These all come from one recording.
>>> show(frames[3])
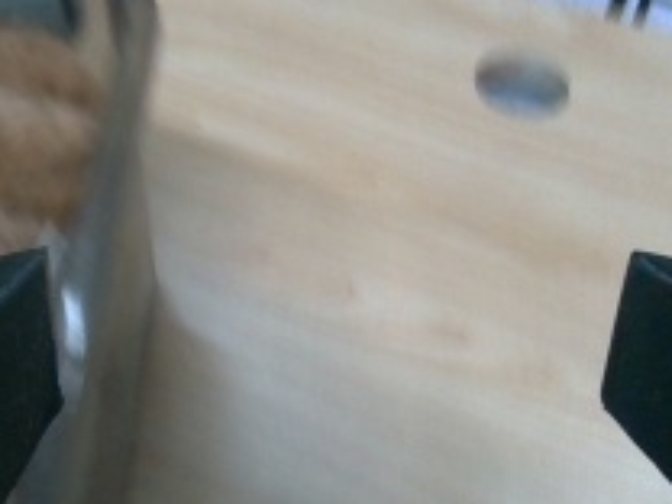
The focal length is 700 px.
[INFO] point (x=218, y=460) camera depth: 24.4 cm
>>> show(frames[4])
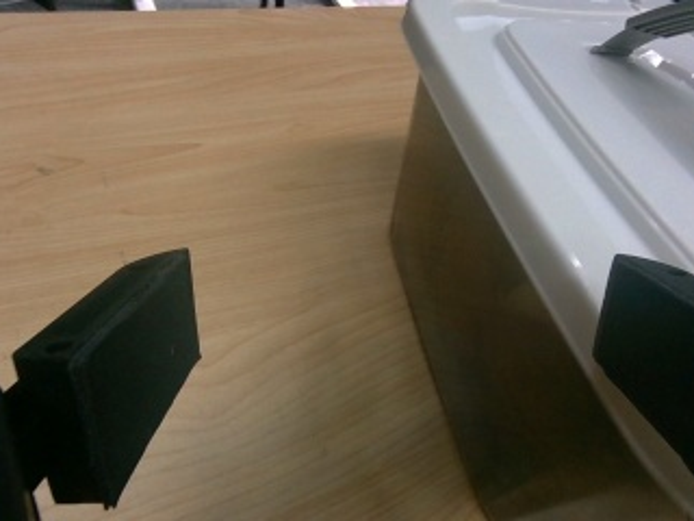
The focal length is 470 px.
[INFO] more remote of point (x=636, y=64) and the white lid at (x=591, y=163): Point (x=636, y=64)
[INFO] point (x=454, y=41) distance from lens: 18.3 cm
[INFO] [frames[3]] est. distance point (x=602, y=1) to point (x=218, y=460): 141.3 cm
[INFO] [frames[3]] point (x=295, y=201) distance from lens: 31.3 cm
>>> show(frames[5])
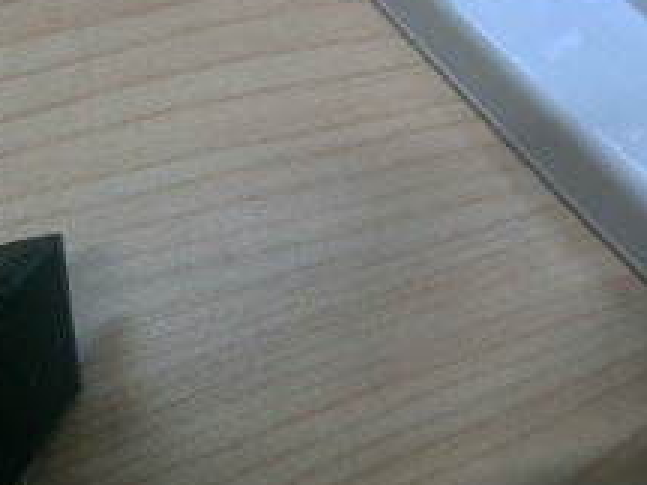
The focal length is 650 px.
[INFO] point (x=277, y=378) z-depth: 9.8 cm
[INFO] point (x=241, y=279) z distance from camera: 10.5 cm
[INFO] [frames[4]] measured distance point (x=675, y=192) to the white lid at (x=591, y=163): 2.9 cm
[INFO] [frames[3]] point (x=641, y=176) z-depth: 32.7 cm
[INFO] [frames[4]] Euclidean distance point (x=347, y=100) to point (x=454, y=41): 21.1 cm
